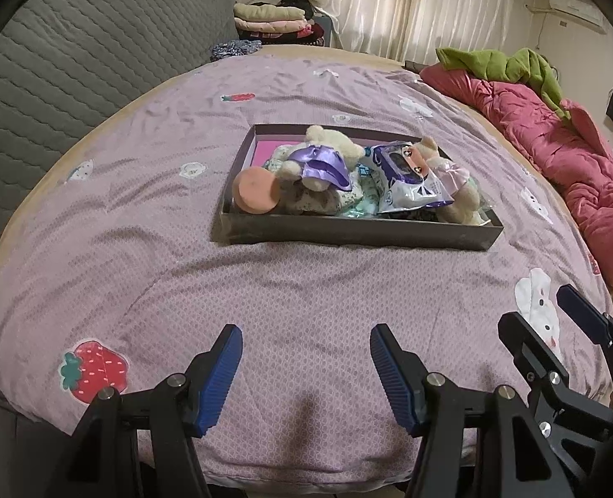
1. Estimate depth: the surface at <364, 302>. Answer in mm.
About 207 mm from the camera.
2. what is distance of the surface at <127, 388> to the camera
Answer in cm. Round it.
I'd estimate 14 cm.
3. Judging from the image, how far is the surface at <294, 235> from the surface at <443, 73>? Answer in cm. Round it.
111 cm
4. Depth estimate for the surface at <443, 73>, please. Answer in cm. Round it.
Its depth is about 79 cm.
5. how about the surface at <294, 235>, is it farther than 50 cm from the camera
No.
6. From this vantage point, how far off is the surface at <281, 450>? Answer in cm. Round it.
It's about 13 cm away.
